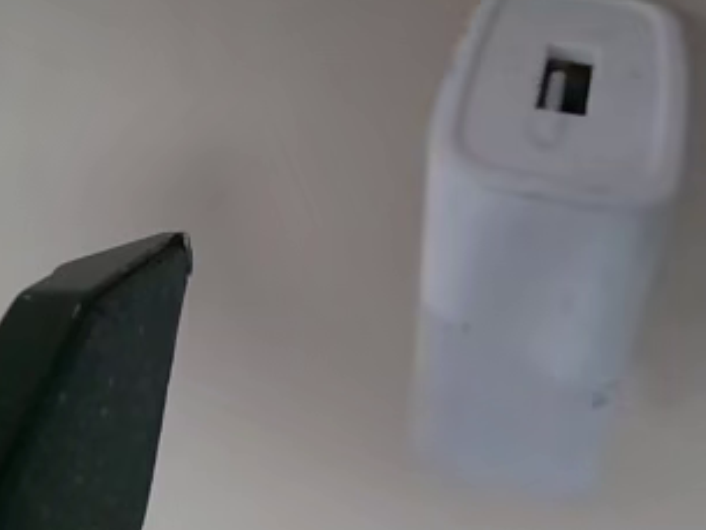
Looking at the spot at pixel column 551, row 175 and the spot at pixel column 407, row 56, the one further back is the spot at pixel column 407, row 56.
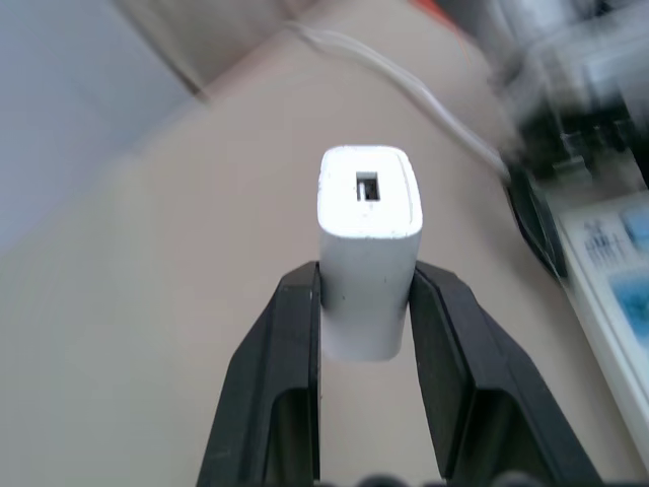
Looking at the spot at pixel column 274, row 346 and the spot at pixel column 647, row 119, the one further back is the spot at pixel column 647, row 119.
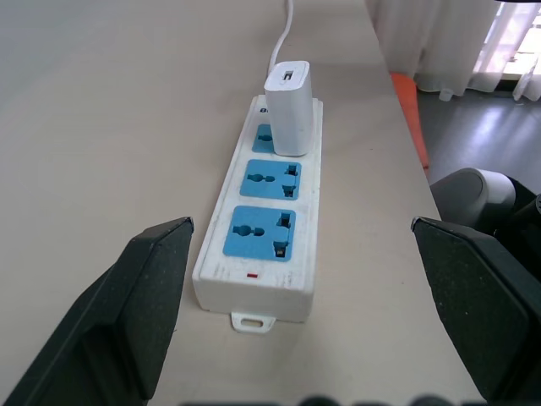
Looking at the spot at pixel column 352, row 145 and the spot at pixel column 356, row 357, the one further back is the spot at pixel column 352, row 145.
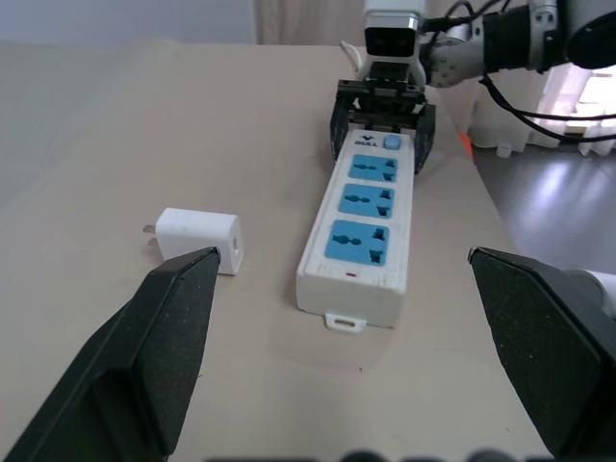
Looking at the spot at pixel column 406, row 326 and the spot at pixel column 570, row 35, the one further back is the spot at pixel column 570, row 35.
